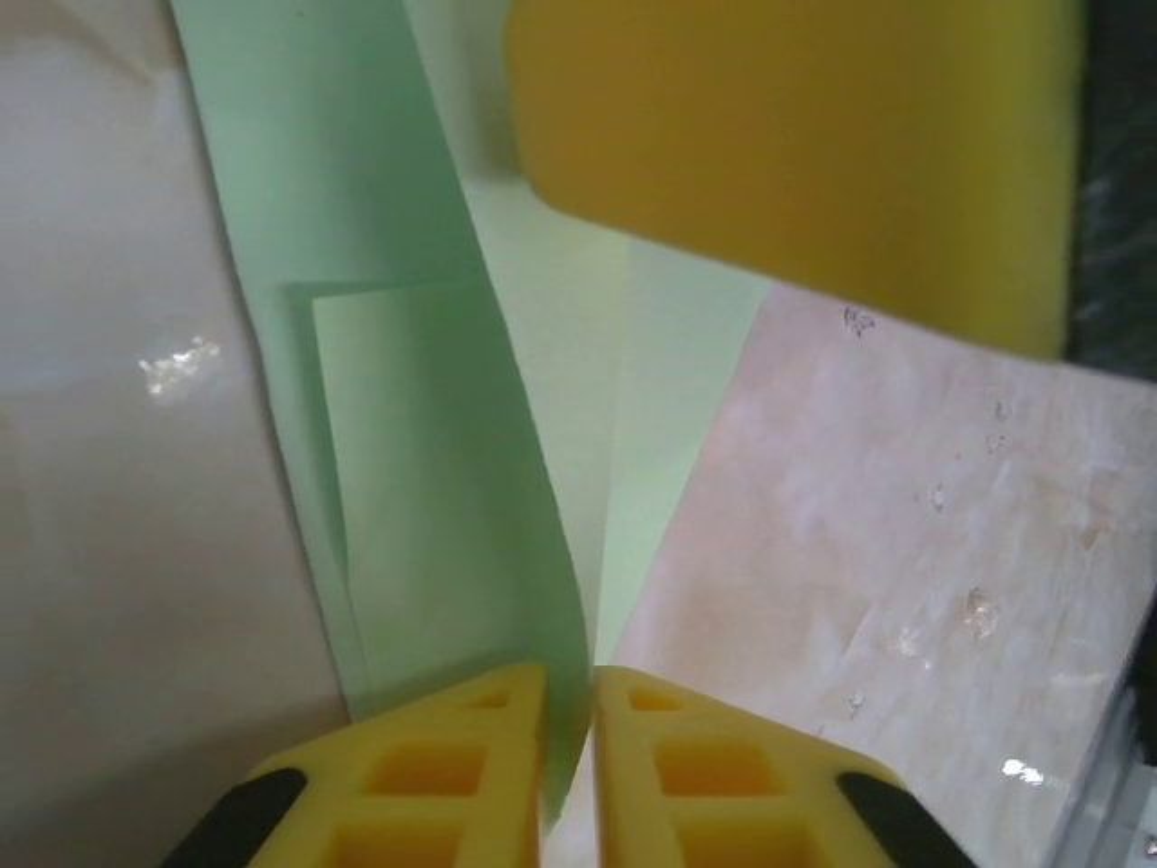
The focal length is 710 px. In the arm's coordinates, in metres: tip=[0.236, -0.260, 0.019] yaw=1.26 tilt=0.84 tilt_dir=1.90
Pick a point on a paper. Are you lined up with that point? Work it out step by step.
Paper: at (418, 471)
Going straight down, the gripper lands at: (551, 691)
Gap right in the picture ≈ -0.019 m
Gap up in the picture ≈ 0.030 m
Picture right, in the arm's axes = (cos(yaw), sin(yaw)) = (cos(1.26), sin(1.26)) = (0.306, 0.952)
Picture up, in the arm's axes = (-sin(yaw), cos(yaw)) = (-0.952, 0.306)
Move = gap right × picture right + gap up × picture up = -0.019 × (0.306, 0.952) + 0.030 × (-0.952, 0.306) = (-0.034, -0.009) m
Goal = tip + move = (0.236, -0.260) + (-0.034, -0.009) = (0.202, -0.269) m
Length of the move = √((-0.034)² + (-0.009)²) = 0.035 m
Lined up (within 0.02 m)? 0.035 ≥ 0.02, so no
